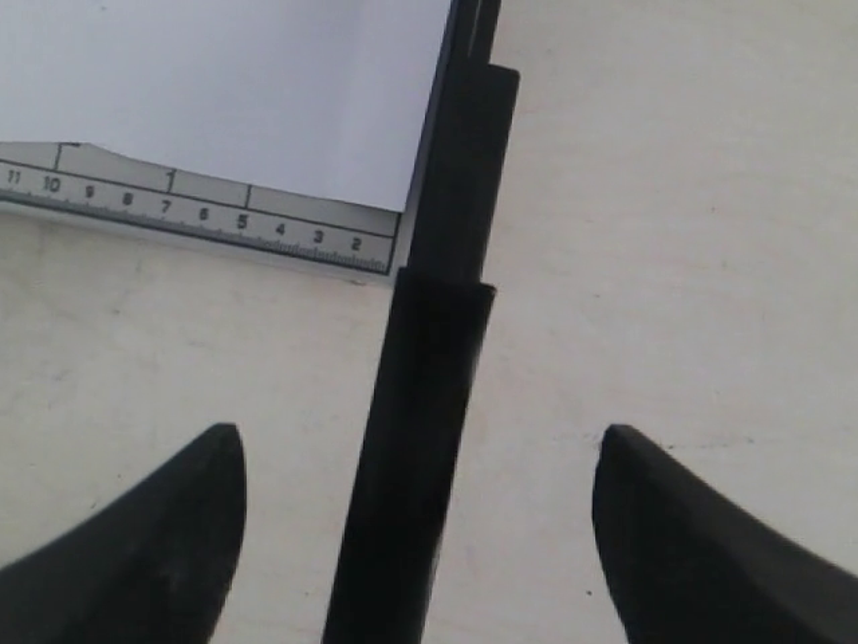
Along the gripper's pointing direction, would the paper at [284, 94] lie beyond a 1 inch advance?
yes

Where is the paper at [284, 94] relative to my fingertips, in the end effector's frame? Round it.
left 0.04 metres, up 0.06 metres and forward 0.08 metres

